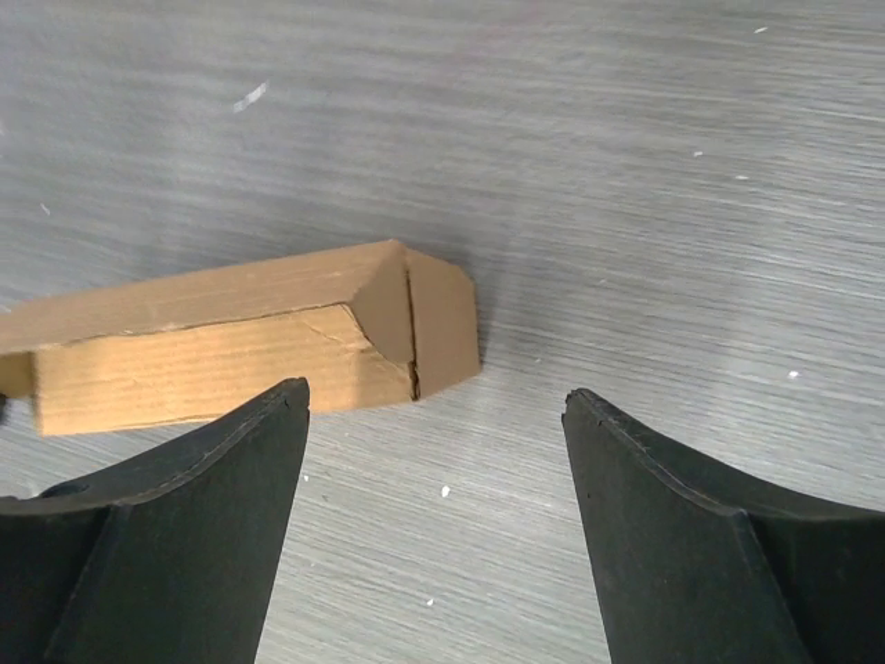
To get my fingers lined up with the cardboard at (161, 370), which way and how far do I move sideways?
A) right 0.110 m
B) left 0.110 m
B
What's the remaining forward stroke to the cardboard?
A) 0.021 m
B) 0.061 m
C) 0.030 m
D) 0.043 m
D
